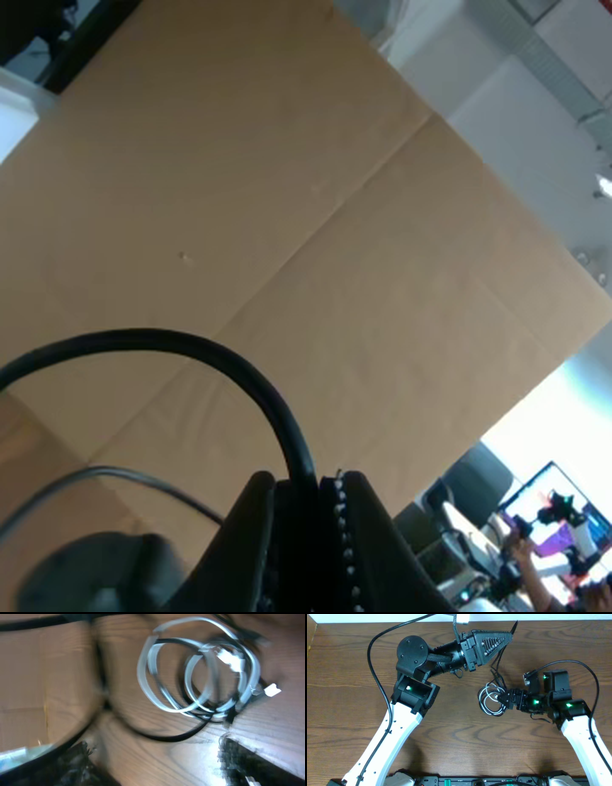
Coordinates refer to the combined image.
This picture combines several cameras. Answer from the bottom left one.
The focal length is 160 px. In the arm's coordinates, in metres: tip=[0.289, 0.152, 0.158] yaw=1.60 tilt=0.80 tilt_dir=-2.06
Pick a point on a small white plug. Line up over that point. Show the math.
Small white plug: pixel (273, 689)
Going straight down, the gripper lands at: (229, 719)
Error right in the picture ≈ 0.047 m
Error up in the picture ≈ 0.042 m
Picture right, in the arm's axes = (cos(yaw), sin(yaw)) = (cos(1.60), sin(1.60)) = (-0.029, 1.000)
Picture up, in the arm's axes = (-sin(yaw), cos(yaw)) = (-1.000, -0.029)
Move = error right · picture right + error up · picture up = 0.047 · (-0.029, 1.000) + 0.042 · (-1.000, -0.029) = (-0.043, 0.046) m
Goal = tip + move = (0.289, 0.152) + (-0.043, 0.046) = (0.246, 0.198) m
Length of the move = √((-0.043)² + 0.046²) = 0.063 m
Lined up to begin with (within 0.02 m)? 0.063 ≥ 0.02, so no
